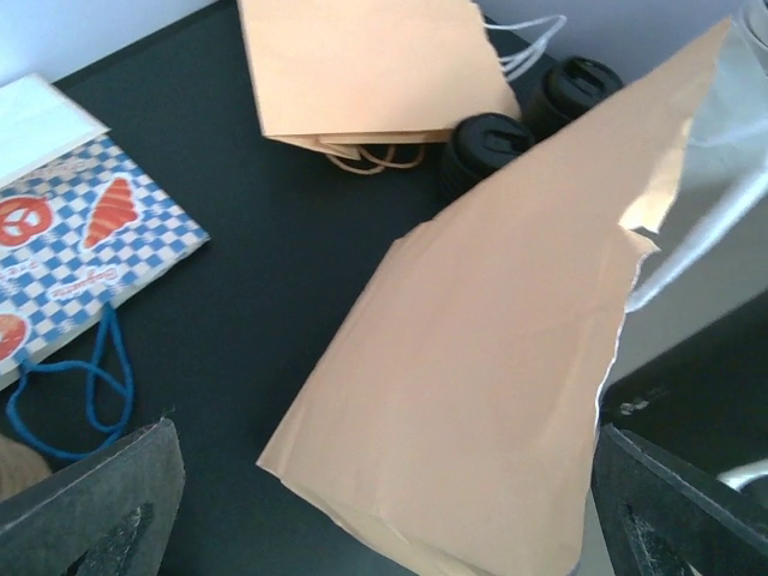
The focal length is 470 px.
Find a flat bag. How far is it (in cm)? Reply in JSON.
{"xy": [360, 60], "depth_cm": 47.8}
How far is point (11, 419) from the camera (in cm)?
33.7
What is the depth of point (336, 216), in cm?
45.5
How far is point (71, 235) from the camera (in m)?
0.402
